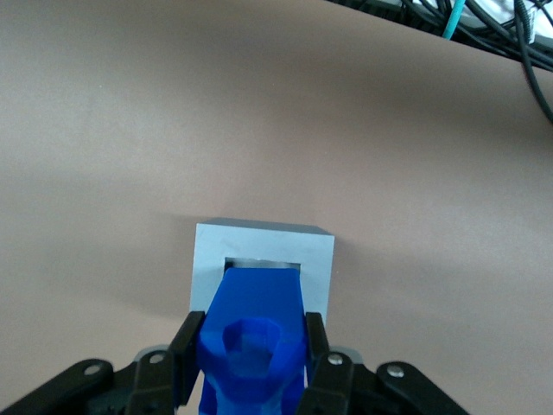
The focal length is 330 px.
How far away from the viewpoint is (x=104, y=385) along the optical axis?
9.9cm

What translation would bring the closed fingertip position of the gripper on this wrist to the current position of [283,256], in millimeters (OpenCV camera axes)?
(12, -22, 61)

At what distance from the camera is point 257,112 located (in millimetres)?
290

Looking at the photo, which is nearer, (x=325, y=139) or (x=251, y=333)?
(x=251, y=333)

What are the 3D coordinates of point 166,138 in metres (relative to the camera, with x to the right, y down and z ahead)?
(-0.099, -0.060, 0.287)

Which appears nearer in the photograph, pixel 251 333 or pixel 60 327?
pixel 251 333

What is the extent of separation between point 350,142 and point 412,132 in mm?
57

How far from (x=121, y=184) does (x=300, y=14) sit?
0.708ft

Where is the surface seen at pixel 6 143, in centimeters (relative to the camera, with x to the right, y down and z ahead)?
(-23.3, -5.5, 28.0)

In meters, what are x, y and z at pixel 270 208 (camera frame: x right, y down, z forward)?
(-0.009, 0.001, 0.292)

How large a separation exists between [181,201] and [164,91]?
0.097m

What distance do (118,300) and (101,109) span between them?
16.6cm

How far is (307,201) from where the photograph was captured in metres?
0.294

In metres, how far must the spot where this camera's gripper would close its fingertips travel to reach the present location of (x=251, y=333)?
0.012

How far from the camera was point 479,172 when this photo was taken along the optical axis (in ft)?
0.988

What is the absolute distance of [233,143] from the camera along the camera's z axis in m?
0.290

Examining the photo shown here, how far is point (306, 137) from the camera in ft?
0.961

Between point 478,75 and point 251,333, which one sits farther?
point 478,75

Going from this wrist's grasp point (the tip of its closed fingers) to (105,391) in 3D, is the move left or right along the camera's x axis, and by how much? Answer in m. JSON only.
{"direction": "left", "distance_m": 0.042}

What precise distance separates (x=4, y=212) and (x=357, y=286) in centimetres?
31.1

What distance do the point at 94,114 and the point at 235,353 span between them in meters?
0.248

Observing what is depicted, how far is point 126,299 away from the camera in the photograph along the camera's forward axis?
28.8 centimetres

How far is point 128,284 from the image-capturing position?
287 millimetres

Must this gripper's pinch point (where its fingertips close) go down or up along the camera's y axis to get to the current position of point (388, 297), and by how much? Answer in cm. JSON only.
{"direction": "down", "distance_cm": 2.8}

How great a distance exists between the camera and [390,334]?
299 millimetres
